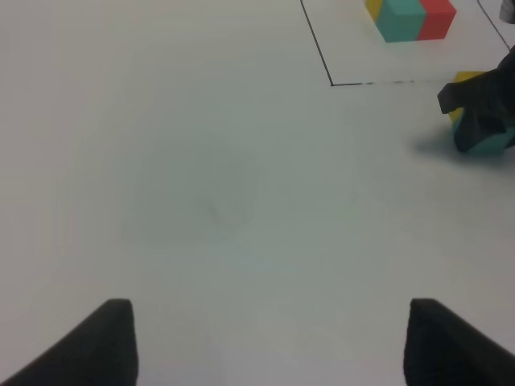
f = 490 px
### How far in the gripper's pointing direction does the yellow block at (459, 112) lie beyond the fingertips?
Around 37.3 cm forward.

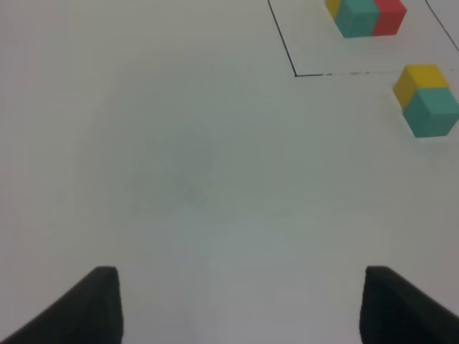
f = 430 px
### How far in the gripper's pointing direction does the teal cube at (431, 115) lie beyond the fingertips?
Around 34.1 cm forward.

